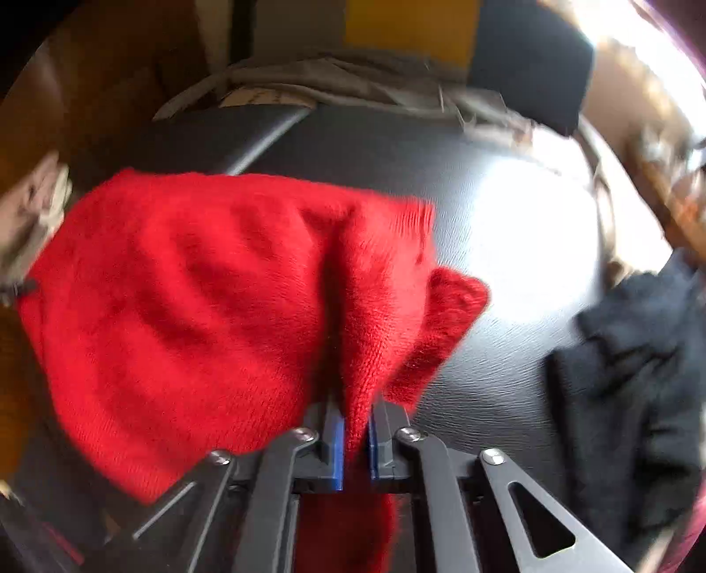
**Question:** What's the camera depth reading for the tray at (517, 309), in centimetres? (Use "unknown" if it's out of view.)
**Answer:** unknown

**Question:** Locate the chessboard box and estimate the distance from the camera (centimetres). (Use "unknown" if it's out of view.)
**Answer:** unknown

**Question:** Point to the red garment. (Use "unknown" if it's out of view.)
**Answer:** (199, 309)

